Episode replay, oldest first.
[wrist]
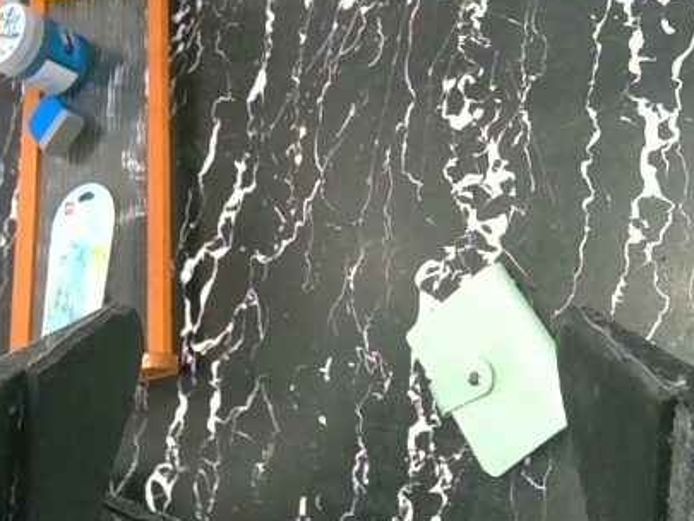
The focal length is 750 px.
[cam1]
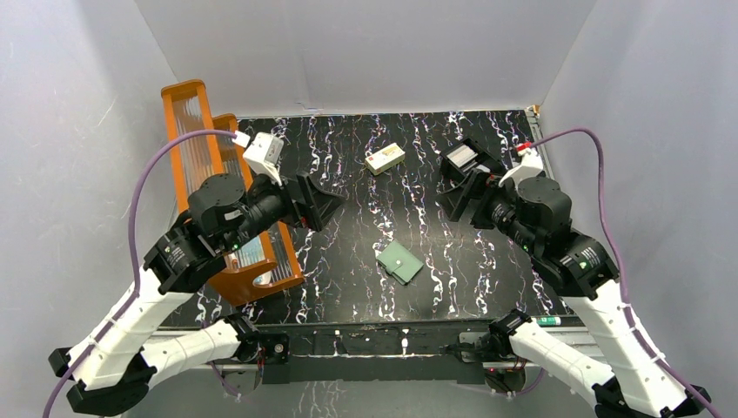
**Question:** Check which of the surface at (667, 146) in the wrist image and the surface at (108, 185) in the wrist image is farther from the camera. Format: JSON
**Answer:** {"estimate": "surface at (108, 185) in the wrist image"}

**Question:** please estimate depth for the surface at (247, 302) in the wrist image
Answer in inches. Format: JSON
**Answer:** {"estimate_in": 22.4}

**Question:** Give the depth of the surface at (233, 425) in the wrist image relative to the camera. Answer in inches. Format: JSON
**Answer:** {"estimate_in": 21.8}

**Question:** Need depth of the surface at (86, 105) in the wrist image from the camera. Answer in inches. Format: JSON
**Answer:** {"estimate_in": 27.8}

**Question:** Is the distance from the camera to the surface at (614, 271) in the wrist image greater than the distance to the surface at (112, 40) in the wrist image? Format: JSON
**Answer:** {"estimate": false}

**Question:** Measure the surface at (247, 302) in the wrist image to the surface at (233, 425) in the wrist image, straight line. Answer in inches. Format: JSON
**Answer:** {"estimate_in": 3.6}

